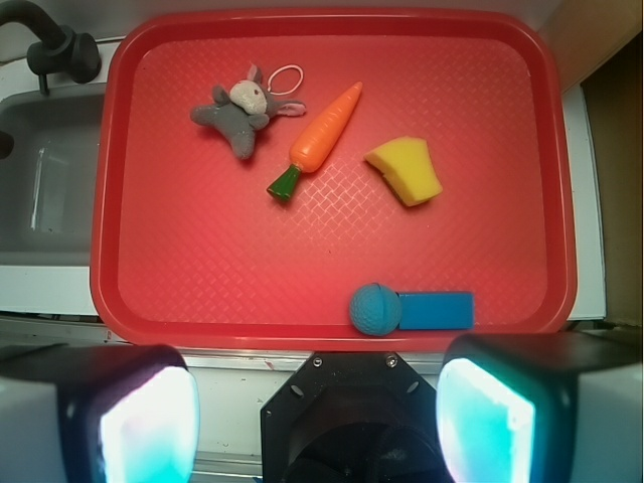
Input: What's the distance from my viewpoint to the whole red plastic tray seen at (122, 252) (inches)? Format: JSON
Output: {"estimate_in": 10.3}
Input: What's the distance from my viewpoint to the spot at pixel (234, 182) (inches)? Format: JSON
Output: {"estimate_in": 10.5}
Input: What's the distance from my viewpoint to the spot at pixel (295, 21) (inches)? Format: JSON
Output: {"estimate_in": 10.7}
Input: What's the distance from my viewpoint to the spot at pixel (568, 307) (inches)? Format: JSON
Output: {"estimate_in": 9.5}
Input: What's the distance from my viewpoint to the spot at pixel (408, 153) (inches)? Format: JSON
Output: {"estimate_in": 9.7}
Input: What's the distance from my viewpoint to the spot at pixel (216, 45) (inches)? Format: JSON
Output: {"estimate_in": 11.0}
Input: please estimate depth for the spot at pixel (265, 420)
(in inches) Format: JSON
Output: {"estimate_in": 9.0}
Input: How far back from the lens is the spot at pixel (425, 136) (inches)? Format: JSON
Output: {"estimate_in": 10.6}
